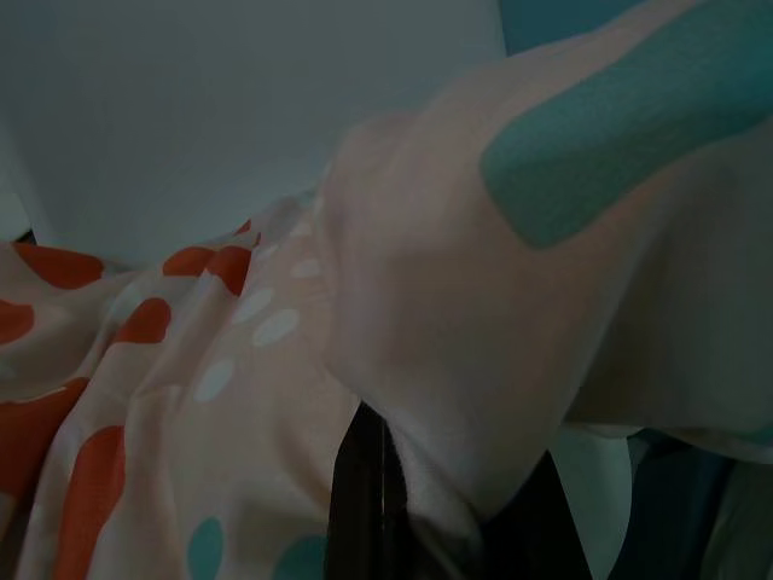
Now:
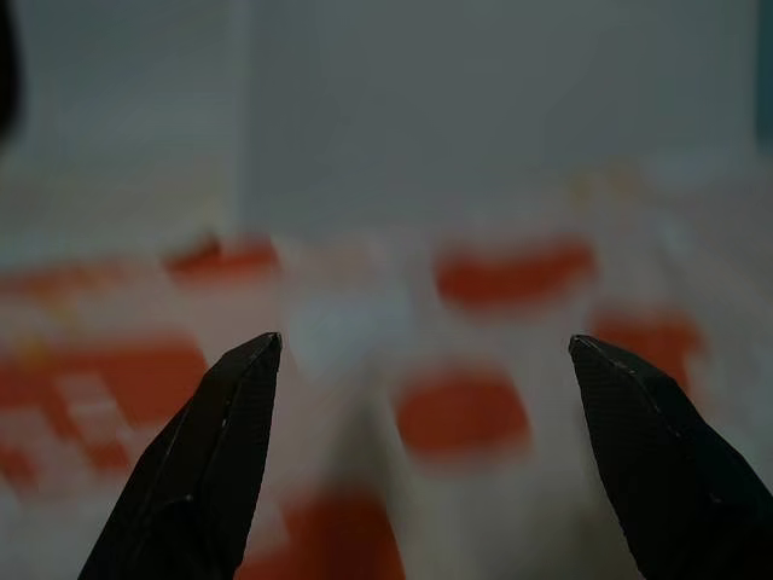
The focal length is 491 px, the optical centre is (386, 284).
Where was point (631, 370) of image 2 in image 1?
on the gripper
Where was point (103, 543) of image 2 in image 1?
on the gripper
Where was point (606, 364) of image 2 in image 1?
on the gripper
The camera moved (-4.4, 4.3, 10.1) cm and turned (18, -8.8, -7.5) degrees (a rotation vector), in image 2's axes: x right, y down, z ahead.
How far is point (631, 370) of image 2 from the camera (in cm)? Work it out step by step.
In image 1: it moves with the camera, so can't triangulate
Depth ≈ 8.6 cm
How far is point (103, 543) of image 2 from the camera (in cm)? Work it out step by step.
In image 1: it moves with the camera, so can't triangulate
Depth ≈ 6.3 cm
